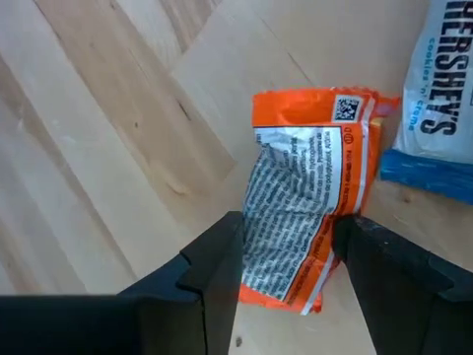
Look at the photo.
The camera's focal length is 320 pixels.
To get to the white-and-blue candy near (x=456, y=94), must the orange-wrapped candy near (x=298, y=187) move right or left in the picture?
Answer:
right
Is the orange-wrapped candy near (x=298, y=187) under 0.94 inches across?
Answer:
no
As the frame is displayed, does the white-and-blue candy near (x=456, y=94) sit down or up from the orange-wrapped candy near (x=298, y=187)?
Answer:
up
